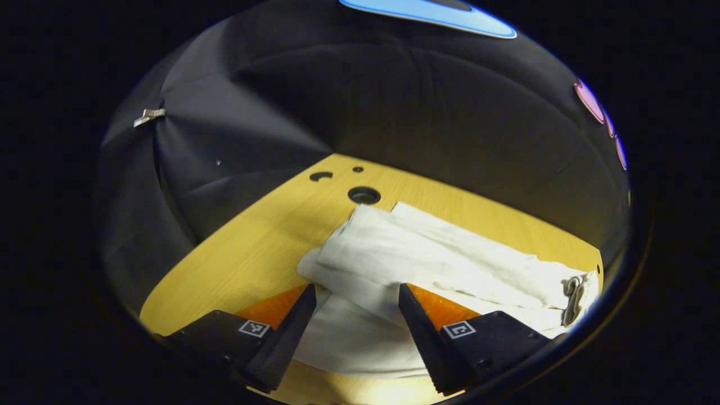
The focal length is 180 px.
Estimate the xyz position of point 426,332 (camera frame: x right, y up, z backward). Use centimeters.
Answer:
(3.8, -8.2, -7.4)

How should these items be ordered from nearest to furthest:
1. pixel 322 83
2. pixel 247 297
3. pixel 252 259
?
pixel 247 297 < pixel 252 259 < pixel 322 83

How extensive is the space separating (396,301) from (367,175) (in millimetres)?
245

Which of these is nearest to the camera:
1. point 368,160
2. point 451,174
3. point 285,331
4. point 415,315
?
point 285,331

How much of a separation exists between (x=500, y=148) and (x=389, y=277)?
265mm

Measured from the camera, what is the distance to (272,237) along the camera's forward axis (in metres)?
0.181

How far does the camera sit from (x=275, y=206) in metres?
0.229

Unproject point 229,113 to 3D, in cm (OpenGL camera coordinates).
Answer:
(-30.0, 24.1, -27.6)

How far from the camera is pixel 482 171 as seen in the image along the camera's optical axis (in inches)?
10.01

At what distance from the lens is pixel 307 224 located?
20.8 cm

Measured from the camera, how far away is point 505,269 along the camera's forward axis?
154 millimetres

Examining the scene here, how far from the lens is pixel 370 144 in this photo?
1.032 feet

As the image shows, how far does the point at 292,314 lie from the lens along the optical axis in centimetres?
8.8

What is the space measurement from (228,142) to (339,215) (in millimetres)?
364

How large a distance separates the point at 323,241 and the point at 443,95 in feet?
0.877

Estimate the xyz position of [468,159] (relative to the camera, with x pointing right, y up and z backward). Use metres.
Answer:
(0.180, 0.089, -0.251)

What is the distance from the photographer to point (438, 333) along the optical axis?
65 millimetres

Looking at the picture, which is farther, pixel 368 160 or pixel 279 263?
pixel 368 160

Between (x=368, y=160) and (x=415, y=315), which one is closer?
(x=415, y=315)

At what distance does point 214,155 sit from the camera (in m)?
0.330

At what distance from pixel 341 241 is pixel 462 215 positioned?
19.2 centimetres

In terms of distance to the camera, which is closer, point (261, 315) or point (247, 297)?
point (261, 315)

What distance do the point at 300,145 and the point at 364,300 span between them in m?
0.363
